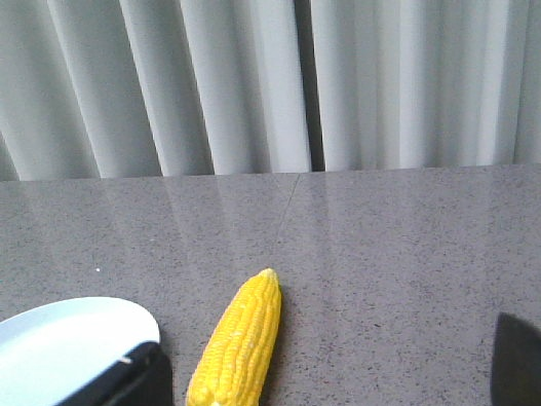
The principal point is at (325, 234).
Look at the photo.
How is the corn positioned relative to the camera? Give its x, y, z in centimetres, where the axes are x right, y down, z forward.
(-6.6, 9.9, 34.5)

